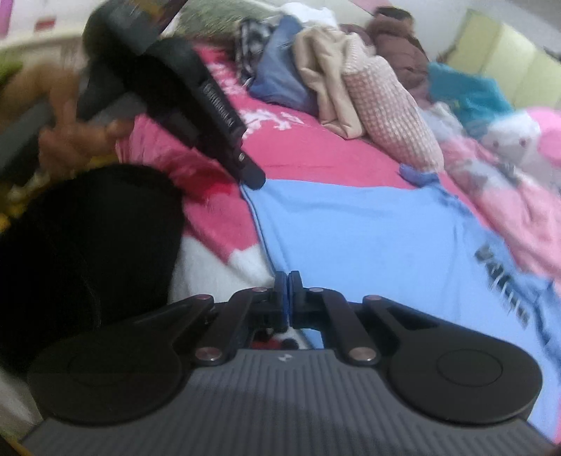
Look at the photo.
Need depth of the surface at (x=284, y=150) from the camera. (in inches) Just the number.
13.1
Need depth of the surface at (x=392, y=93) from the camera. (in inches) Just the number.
17.9
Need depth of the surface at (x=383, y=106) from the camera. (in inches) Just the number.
18.2
